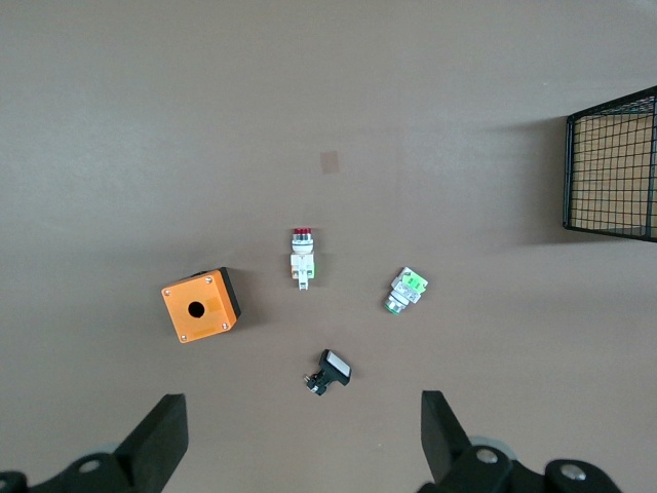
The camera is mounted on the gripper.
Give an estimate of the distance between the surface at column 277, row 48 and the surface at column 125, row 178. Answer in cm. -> It's about 27.5 cm.
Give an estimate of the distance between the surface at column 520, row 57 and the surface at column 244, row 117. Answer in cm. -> It's about 38.2 cm.
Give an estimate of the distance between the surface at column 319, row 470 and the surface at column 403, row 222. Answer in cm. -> It's about 40.9 cm.
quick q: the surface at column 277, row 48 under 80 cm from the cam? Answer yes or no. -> Yes.
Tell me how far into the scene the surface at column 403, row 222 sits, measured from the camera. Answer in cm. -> Roughly 56.3 cm from the viewpoint.
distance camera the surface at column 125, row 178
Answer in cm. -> It's about 55.3 cm away.
